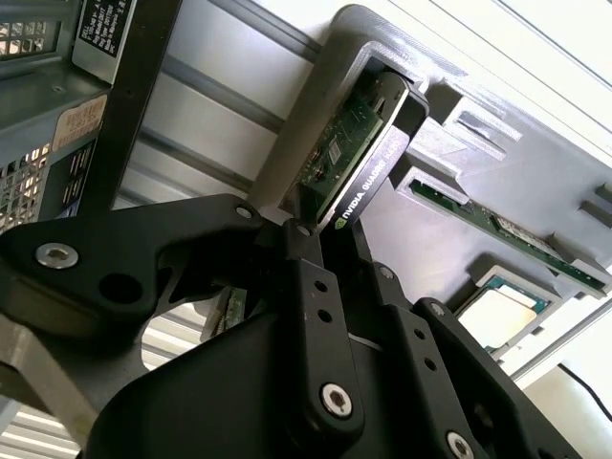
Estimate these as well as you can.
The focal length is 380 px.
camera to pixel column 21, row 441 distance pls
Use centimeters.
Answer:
About 35 cm from the camera.
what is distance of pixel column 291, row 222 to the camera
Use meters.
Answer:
0.12 m from the camera.
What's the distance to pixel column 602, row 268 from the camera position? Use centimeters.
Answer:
Roughly 22 cm from the viewpoint.
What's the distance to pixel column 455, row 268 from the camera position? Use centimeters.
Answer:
I'd estimate 23 cm.
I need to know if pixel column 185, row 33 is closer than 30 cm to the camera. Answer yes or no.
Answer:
yes
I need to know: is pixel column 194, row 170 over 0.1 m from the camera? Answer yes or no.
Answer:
yes
